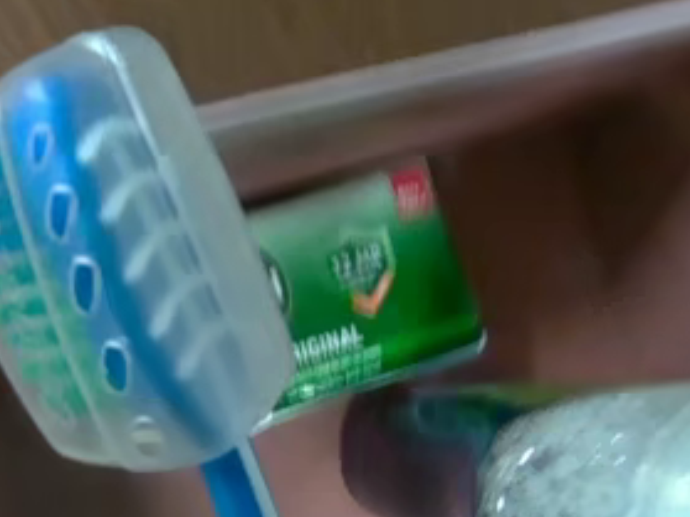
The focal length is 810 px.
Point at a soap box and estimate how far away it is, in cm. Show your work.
Position in the image: (354, 251)
Edge pixels: (313, 194), (376, 384)
Apparent span = √((376 - 313)² + (384 - 194)²) = 200 px
Real span ≈ 5.3 cm
Depth = focal length · real span / apparent span = 810 · 5.3 / 200 = 21.5 cm
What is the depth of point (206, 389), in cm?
7.6
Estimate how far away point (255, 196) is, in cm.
20.8
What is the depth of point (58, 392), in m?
0.08
